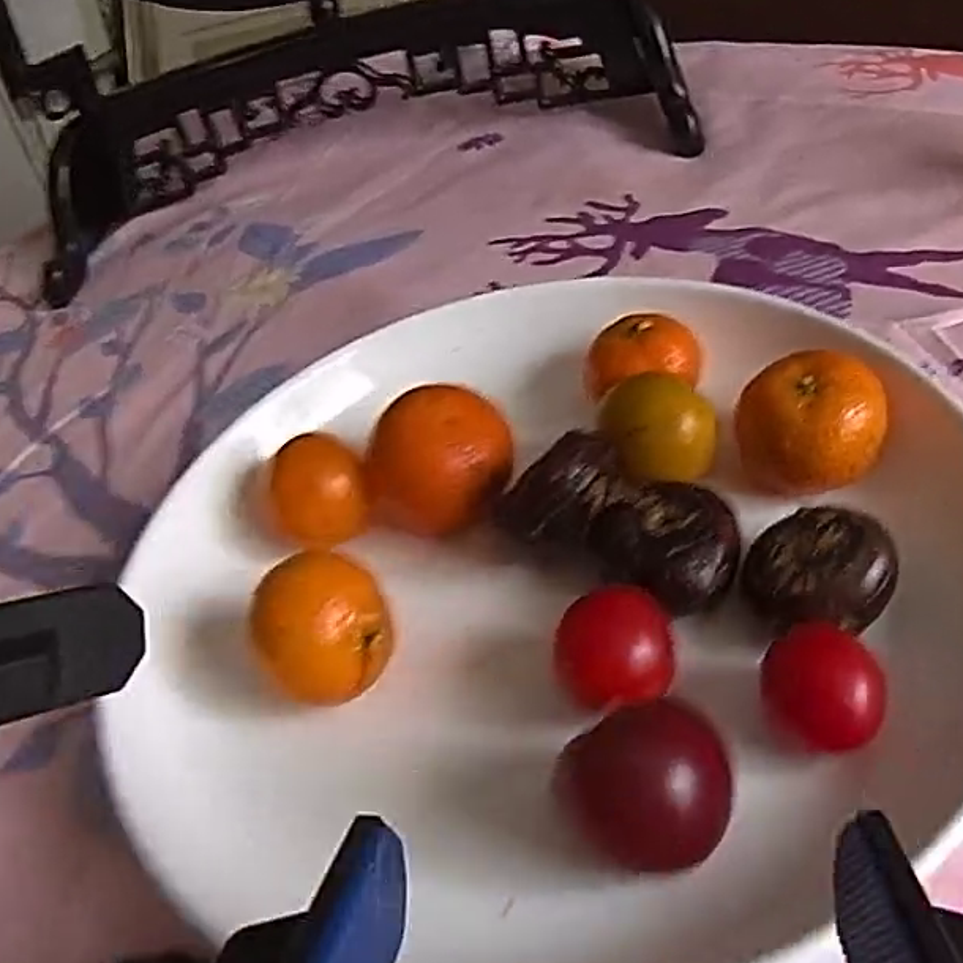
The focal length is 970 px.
### Which is physically smaller: the red tomato located at (818, 674), or the orange located at (442, 453)?
The red tomato.

### The plate located at (240, 788) stays put; if you carried the orange located at (442, 453) there, would you move it right or left across the image?
Left.

### Move the red tomato located at (818, 674), not the camera: which way, horizontally, gets it centred in the image?
Left.

### As seen in the frame, should the orange located at (442, 453) be carried up or down to reach the plate located at (240, 788)?
Down.

